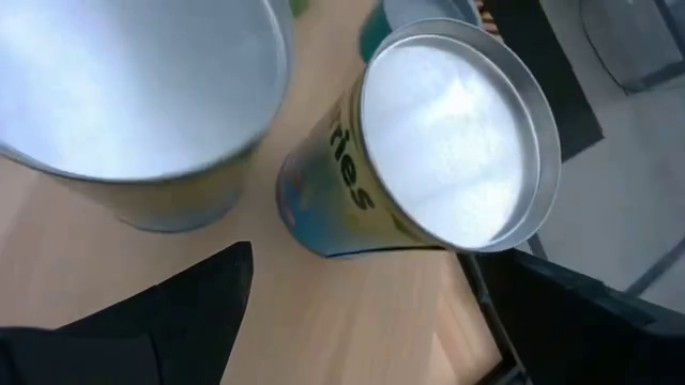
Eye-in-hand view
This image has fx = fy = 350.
What's the z-distance of the yellow-labelled can at column 450, row 160 from the camera? (Unit: millimeters) Leave out the unit. -> 93
How much depth separates the surface at column 424, row 299 from the surface at column 541, row 16? (Unit: millimeters) Leave out the unit. -> 1649
Where along the depth axis is the surface at column 23, row 259, counting from the camera? (Unit: millimeters) Leave out the unit. -> 134
Relative to the camera, is the surface at column 536, row 353 nearer than the board at column 320, row 299? Write 1 for yes and 0 for no. -> 1
What depth would a depth sensor at the camera report for the surface at column 360, row 114? (Unit: millimeters) Leave out the unit. -> 86
